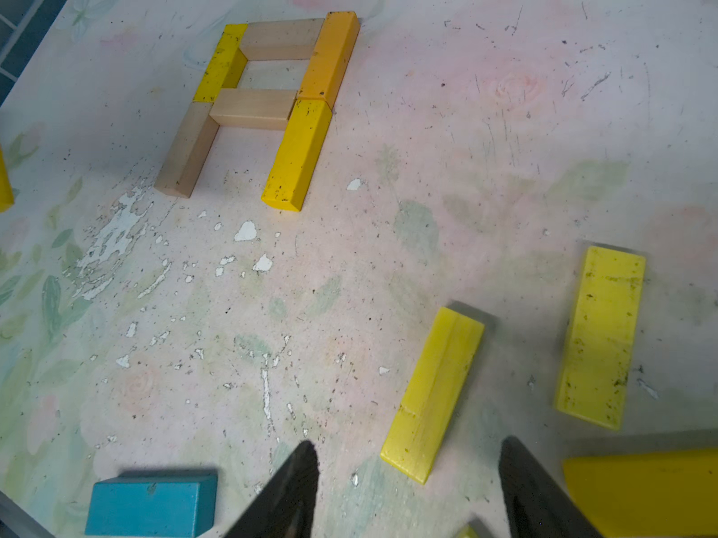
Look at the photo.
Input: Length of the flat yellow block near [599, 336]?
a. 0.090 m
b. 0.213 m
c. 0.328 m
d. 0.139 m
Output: a. 0.090 m
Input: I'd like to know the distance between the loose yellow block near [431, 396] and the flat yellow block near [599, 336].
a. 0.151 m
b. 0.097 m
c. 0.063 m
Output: b. 0.097 m
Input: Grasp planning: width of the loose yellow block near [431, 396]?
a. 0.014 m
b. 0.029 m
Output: b. 0.029 m
